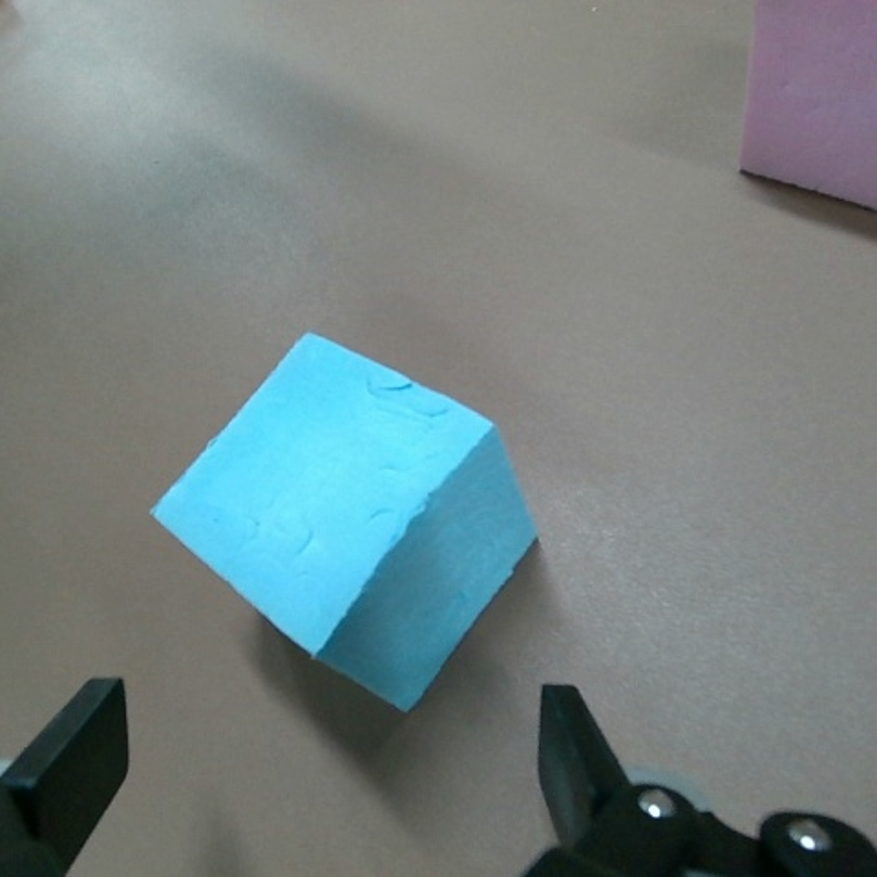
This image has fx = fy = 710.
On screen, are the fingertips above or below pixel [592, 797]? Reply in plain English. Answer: In the picture, the fingertips are above pixel [592, 797].
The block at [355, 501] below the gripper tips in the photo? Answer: No.
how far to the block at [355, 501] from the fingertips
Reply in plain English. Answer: Straight-line range from the fingertips to the block at [355, 501]: 1.9 in.
